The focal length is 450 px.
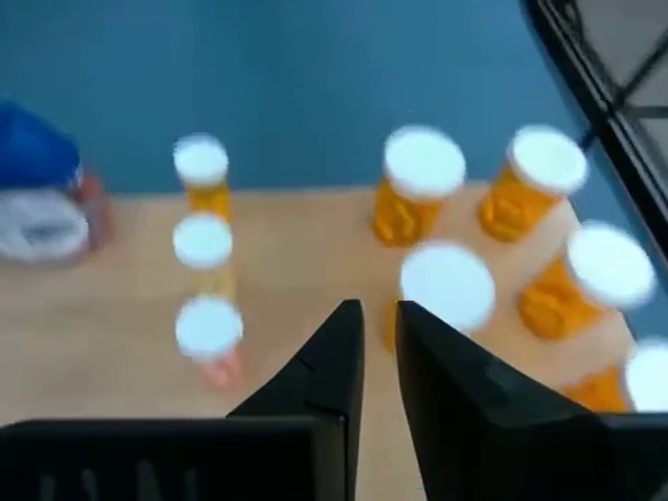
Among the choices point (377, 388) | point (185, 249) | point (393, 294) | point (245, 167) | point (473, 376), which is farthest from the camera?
point (245, 167)

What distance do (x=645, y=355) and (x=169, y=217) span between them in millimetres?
269

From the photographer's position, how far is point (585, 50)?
1.551ft

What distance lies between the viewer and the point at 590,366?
0.266m

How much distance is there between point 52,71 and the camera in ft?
1.312

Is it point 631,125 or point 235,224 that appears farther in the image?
point 631,125

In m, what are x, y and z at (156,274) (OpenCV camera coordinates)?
(-0.104, 0.014, 0.268)

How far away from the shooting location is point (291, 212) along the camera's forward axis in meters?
0.299

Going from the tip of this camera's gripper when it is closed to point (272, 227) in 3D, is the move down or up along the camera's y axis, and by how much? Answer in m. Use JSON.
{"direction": "up", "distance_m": 0.032}

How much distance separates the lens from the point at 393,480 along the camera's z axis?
0.226m

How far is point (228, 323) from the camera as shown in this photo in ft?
0.637

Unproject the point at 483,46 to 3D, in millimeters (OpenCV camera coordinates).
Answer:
(161, -220, 479)

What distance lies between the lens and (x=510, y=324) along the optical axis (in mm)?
274

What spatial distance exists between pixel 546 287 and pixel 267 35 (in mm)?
359

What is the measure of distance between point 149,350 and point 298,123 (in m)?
0.234

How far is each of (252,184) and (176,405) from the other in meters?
0.183

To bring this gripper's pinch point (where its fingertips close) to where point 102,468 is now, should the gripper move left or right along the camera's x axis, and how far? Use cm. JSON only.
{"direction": "left", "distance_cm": 3.1}

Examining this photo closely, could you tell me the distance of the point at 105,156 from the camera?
0.361 meters

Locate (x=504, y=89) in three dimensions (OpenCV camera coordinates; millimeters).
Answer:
(172, -162, 448)

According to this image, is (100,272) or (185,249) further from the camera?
(100,272)

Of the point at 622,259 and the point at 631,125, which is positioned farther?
the point at 631,125

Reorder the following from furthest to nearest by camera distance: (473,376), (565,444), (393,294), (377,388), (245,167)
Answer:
(245,167) > (393,294) > (377,388) > (473,376) > (565,444)

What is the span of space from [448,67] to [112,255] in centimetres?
36.3

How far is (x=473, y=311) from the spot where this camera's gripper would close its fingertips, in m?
0.107

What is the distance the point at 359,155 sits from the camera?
1.266 ft

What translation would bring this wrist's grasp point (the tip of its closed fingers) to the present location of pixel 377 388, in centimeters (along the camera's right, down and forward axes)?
(1.1, 5.8, 13.8)

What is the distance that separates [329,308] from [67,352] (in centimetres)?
14.2
